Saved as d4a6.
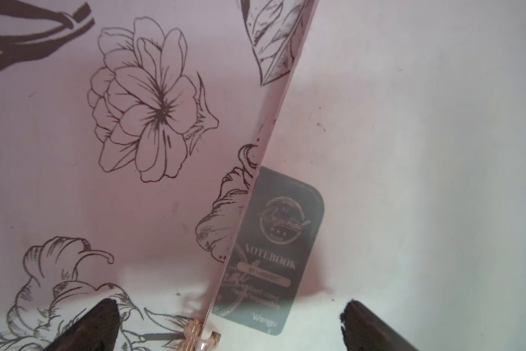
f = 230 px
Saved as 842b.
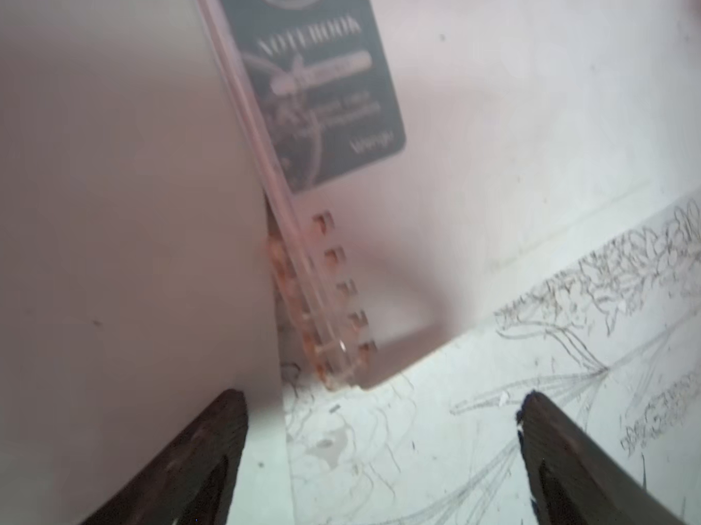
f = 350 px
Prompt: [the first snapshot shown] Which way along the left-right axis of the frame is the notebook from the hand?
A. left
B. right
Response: A.

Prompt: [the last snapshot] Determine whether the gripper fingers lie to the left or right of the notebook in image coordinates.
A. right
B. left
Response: B.

